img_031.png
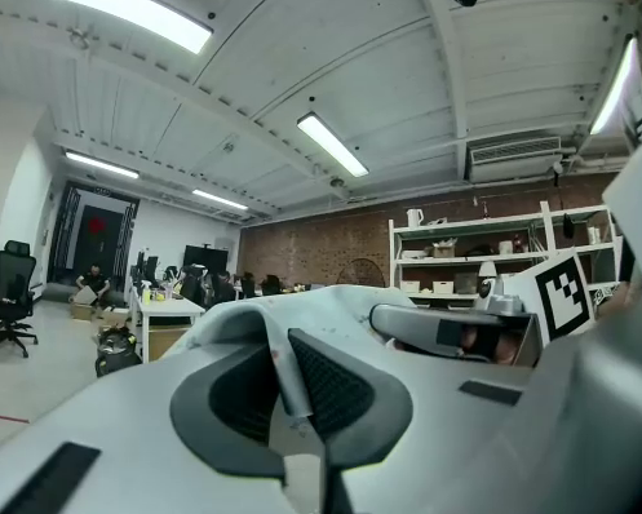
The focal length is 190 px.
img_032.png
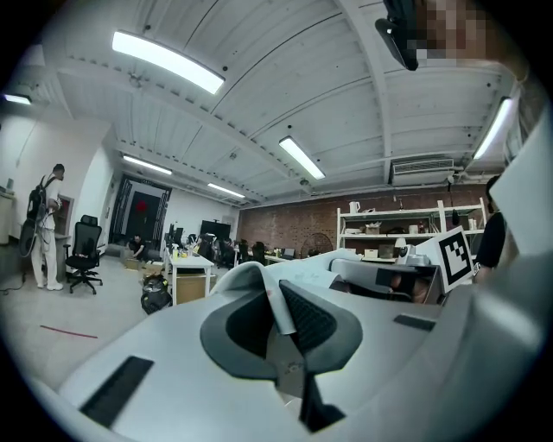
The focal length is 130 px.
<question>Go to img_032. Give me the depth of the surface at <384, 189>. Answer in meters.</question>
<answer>~2.64 m</answer>
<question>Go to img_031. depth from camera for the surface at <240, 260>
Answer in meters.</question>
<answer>~5.74 m</answer>
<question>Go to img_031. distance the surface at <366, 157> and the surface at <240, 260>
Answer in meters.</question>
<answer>~4.67 m</answer>
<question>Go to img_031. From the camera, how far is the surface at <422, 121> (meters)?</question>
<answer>~1.96 m</answer>
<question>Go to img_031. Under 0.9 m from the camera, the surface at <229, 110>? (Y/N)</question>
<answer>N</answer>
